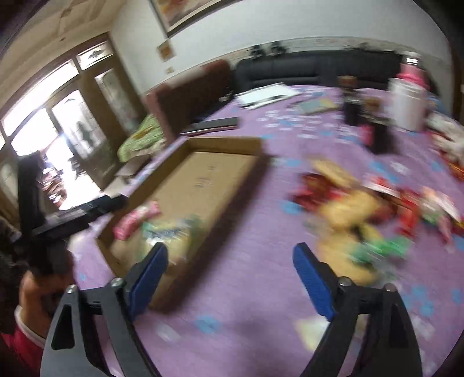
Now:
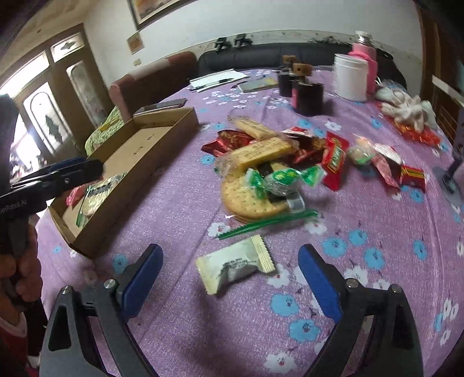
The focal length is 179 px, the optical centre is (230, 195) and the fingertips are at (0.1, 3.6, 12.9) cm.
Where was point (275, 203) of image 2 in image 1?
[372, 273]
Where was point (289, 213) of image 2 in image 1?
[382, 281]
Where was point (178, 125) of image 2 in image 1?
[252, 161]
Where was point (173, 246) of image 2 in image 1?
[271, 309]
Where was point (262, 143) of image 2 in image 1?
[352, 199]
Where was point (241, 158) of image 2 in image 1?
[338, 219]
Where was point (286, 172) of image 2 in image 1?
[383, 244]
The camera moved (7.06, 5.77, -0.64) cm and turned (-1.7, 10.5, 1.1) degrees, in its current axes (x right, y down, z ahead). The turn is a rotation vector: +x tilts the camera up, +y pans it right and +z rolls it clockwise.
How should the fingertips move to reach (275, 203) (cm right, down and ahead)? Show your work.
In image 1: (372, 273)
Lens distortion: too large to triangulate
Depth: about 14.9 cm
Right of the camera = (x - centre x) * depth / focal length = (275 - 230) * 14.9 / 179 = 3.7 cm
Down from the camera = (y - centre y) * depth / focal length = (203 - 195) * 14.9 / 179 = 0.7 cm
From the fingertips = (right, down, depth) - fingertips = (3.7, 0.7, 14.9) - (0.1, 3.6, 12.9) = (3.6, -2.9, 2.0) cm
If I closed now, would that point be between the fingertips? no
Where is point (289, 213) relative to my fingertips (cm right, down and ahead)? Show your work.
In image 1: (382, 281)
Lens distortion: too large to triangulate
Depth: about 14.6 cm
Right of the camera: about 5.0 cm
Down from the camera: about 1.6 cm
From the fingertips = (right, down, depth) - fingertips = (5.0, 1.6, 14.6) - (0.1, 3.6, 12.9) = (4.9, -2.0, 1.7) cm
If I closed now, would that point be between the fingertips? no
